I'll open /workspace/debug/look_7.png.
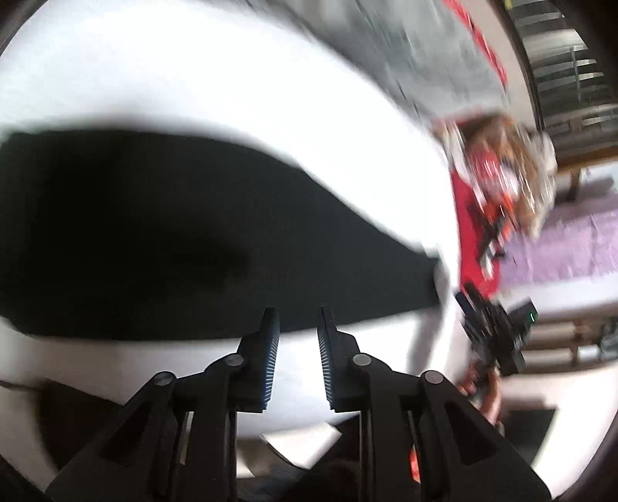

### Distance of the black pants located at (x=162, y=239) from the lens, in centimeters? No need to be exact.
13 cm

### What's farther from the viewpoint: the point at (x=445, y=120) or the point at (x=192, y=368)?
the point at (x=445, y=120)

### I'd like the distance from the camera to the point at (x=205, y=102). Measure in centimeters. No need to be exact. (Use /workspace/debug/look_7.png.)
16 cm

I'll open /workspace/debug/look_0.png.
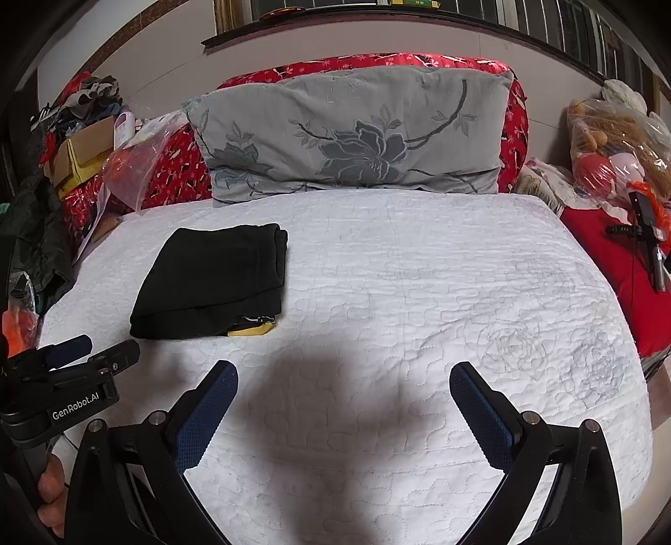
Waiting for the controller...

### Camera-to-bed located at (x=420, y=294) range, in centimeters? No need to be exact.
27 cm

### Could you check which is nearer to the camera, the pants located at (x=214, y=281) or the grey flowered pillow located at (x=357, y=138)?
the pants

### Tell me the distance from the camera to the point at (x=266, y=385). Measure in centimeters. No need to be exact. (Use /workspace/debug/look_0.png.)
21 cm

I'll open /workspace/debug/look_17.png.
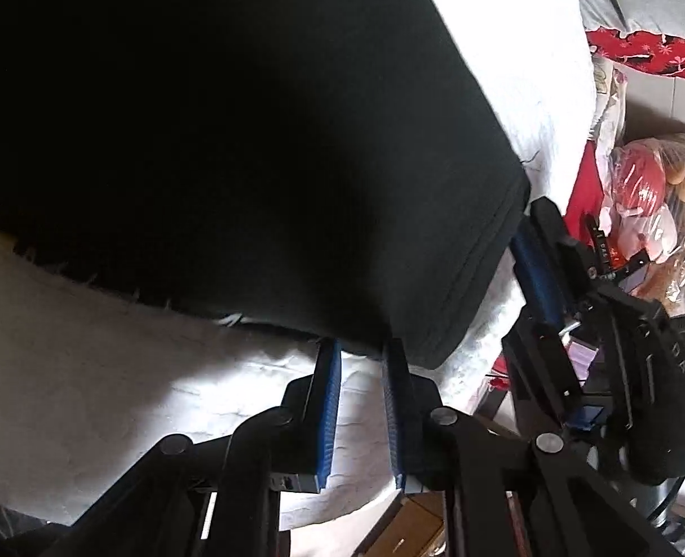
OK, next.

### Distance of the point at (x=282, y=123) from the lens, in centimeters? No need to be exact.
8 cm

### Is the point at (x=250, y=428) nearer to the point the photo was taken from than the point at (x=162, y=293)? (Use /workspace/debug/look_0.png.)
yes

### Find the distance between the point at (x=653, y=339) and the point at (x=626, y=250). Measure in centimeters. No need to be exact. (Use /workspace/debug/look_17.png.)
75 cm

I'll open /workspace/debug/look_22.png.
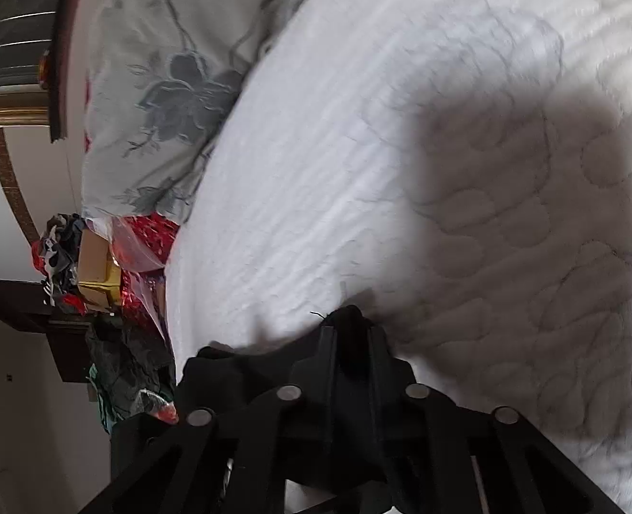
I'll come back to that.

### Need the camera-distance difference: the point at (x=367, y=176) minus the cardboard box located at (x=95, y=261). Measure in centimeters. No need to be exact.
-86 cm

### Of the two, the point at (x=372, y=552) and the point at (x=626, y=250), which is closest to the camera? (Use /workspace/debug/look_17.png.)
the point at (x=626, y=250)

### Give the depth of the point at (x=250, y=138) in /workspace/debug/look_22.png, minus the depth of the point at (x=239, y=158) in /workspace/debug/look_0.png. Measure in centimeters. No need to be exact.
-17 cm

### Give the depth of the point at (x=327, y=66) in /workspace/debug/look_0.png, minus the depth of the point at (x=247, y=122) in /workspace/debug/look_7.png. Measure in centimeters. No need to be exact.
20 cm

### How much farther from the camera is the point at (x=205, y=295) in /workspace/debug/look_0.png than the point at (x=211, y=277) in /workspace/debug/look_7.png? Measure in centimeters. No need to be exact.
8 cm

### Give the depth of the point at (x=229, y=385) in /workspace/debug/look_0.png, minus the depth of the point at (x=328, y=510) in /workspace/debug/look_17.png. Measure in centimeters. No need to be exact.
-8 cm

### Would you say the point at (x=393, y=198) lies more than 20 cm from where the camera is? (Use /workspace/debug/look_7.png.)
yes

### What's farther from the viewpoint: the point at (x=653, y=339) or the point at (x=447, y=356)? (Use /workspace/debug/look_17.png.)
the point at (x=447, y=356)

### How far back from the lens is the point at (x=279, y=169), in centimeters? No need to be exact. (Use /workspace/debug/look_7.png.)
20 cm

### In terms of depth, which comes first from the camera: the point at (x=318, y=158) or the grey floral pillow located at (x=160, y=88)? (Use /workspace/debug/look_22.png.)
the point at (x=318, y=158)

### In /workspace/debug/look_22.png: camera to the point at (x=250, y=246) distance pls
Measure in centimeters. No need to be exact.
25 cm

